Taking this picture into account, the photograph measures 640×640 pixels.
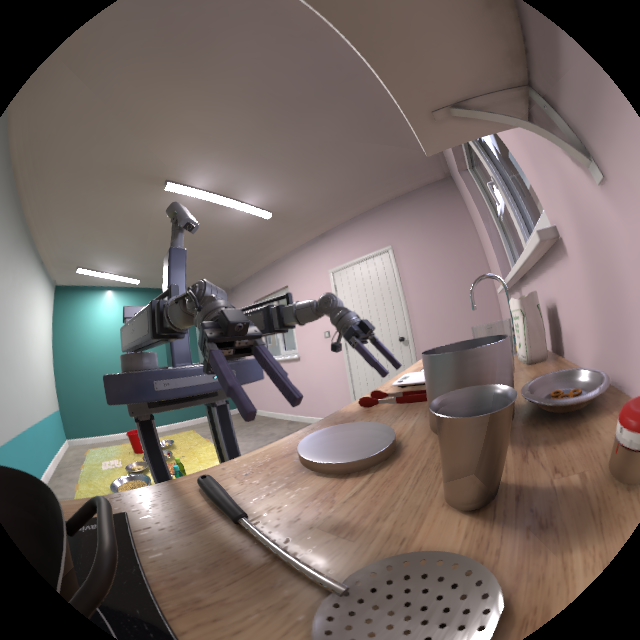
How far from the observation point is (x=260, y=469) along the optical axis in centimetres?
28.1

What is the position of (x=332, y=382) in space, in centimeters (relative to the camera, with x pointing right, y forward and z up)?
(16.3, 289.3, -81.4)

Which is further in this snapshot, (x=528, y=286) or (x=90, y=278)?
(x=90, y=278)

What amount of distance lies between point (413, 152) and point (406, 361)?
2.079m

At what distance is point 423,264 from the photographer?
2.138 metres

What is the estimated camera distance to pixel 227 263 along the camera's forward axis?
3.311 m

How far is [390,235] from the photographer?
2.358 metres

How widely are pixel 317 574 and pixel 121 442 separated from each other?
163.46 inches

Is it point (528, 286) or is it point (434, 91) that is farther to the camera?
point (528, 286)

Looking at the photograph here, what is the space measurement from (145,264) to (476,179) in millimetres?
3933

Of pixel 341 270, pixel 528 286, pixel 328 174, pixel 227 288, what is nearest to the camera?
pixel 528 286

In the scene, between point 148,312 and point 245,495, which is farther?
point 148,312

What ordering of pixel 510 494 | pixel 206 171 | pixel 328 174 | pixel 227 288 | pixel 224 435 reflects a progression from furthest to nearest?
1. pixel 227 288
2. pixel 328 174
3. pixel 206 171
4. pixel 224 435
5. pixel 510 494

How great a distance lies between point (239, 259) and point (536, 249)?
3.493 m

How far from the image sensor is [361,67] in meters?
0.735

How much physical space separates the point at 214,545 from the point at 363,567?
13.3cm

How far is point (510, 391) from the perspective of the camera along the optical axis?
138 mm

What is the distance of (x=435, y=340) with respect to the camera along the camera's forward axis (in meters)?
2.075

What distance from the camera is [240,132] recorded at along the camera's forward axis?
1.151 m

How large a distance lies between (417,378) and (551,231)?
565 millimetres

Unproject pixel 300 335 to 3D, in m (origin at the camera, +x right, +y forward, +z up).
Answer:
(-0.279, 3.247, -0.221)

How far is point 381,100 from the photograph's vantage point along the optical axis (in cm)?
100.3

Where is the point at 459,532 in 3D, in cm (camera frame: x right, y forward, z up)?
(10.9, 9.7, -16.5)
